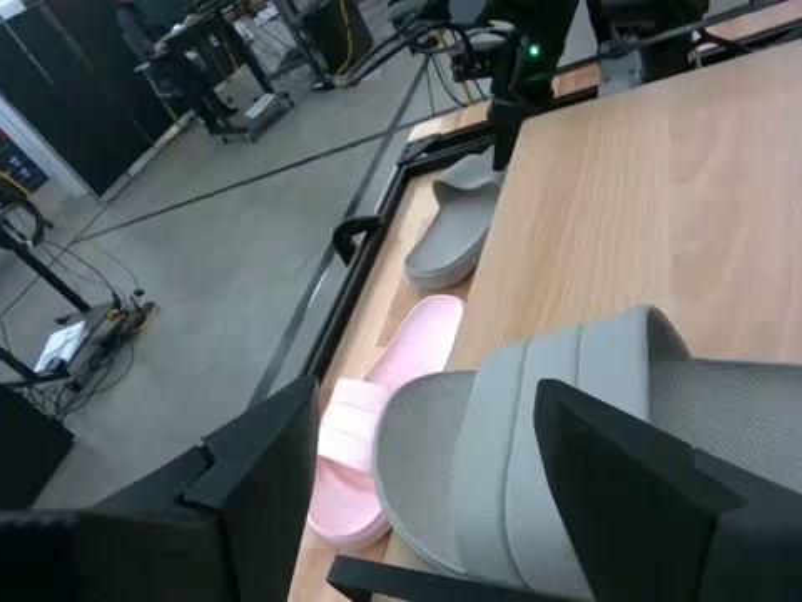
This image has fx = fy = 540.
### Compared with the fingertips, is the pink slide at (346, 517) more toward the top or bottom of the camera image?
bottom

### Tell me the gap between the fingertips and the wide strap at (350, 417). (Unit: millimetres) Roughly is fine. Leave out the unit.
364

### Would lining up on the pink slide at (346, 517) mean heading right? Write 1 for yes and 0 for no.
0

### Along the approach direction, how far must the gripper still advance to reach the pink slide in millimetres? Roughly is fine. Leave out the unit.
246

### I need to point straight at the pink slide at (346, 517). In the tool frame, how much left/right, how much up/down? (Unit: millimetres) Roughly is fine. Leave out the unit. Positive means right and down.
(-37, 246)

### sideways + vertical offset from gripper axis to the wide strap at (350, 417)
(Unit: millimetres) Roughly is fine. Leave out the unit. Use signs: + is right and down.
(-36, 192)

